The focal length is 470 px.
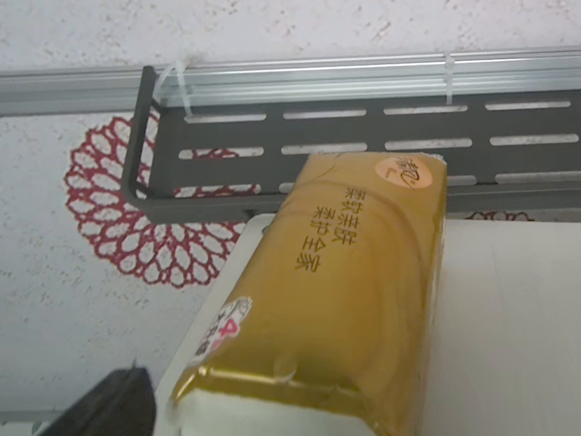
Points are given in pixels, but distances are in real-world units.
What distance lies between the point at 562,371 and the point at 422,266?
3.42 inches

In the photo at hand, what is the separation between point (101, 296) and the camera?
62.8cm

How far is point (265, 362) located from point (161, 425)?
10.1 cm

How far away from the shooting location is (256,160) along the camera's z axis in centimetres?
41.2

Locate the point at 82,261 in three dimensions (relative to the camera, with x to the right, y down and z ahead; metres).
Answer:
(-0.231, 0.039, 0.603)

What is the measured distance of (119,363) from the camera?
689 mm

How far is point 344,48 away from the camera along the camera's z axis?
41.7 cm

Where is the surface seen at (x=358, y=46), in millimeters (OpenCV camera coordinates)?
(63, -149, 415)

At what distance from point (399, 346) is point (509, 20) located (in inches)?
12.79

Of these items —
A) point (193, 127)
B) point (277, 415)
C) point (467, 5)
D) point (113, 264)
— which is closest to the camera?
point (277, 415)

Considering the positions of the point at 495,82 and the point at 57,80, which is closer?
the point at 495,82

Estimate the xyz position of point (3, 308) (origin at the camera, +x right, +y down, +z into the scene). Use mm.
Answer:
(-338, 93, 660)

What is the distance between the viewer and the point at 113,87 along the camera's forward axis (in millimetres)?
436

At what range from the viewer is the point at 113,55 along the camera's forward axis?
456 millimetres

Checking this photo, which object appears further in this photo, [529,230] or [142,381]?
[529,230]

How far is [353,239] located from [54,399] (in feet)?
2.18

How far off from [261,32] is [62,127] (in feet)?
0.75

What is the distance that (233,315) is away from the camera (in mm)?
199

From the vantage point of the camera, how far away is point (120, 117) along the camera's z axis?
1.618 ft

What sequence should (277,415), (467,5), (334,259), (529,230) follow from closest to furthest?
(277,415), (334,259), (529,230), (467,5)

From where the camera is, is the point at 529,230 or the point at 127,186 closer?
the point at 529,230

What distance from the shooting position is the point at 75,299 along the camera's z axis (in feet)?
2.09

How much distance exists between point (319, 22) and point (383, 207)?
0.24 m
